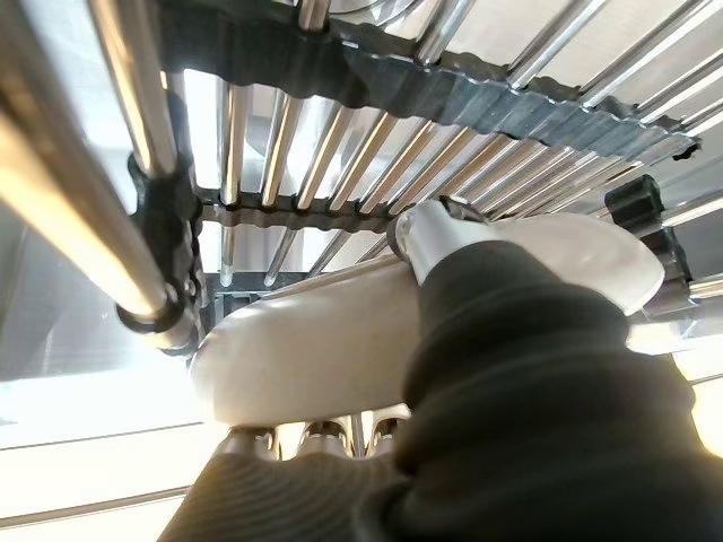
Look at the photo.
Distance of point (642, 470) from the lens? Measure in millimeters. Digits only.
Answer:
38
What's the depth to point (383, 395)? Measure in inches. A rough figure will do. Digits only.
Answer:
4
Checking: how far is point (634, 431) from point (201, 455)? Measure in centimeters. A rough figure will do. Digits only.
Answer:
38
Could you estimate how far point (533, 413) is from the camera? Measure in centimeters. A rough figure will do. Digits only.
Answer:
4
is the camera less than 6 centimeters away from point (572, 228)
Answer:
no
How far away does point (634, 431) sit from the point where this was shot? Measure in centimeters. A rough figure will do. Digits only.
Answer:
4
